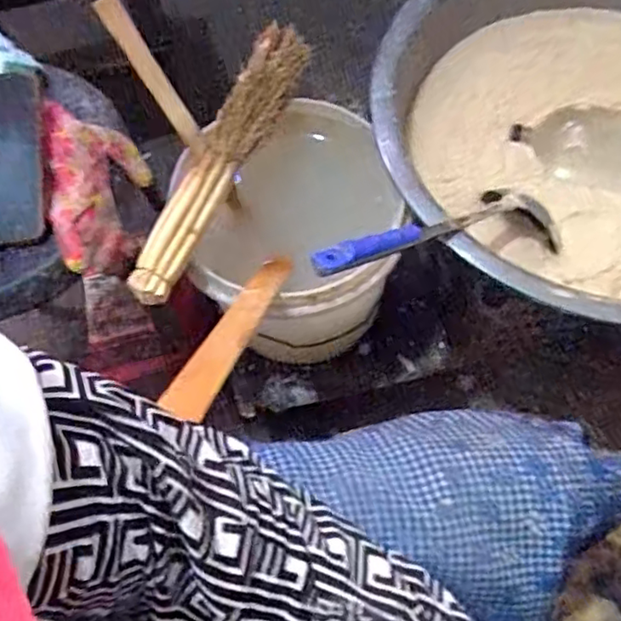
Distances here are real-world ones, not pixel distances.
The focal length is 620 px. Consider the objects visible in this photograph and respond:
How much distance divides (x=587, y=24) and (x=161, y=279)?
0.674 metres

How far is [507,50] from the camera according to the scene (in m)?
0.810

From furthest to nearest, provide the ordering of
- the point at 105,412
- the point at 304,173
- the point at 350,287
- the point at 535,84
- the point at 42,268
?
1. the point at 535,84
2. the point at 304,173
3. the point at 350,287
4. the point at 42,268
5. the point at 105,412

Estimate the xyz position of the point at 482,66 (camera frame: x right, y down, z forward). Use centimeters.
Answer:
(22.0, -31.2, 79.7)

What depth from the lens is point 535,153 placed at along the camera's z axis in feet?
2.425

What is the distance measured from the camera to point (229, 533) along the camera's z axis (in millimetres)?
253

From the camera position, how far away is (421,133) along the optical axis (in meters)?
0.762

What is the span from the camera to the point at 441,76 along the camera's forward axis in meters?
0.795

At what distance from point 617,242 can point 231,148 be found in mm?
439

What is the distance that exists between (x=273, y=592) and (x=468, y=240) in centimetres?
43.6

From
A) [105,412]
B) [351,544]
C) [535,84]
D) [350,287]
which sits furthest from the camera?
[535,84]

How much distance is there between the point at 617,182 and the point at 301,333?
1.349 feet

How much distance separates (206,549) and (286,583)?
0.141ft

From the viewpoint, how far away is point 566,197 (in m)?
0.724

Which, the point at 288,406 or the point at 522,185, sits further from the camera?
the point at 288,406

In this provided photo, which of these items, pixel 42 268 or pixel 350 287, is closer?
pixel 42 268

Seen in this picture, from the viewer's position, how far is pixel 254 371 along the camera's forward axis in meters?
0.817

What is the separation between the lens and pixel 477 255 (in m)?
0.606

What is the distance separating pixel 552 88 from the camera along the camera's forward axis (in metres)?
0.778

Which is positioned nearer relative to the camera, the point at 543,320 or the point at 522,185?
the point at 522,185

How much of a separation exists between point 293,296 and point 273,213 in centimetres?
14.4

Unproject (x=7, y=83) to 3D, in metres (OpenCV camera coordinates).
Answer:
(-0.282, -0.211, 0.580)

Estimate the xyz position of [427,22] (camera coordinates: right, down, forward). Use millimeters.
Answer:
(138, -341, 737)
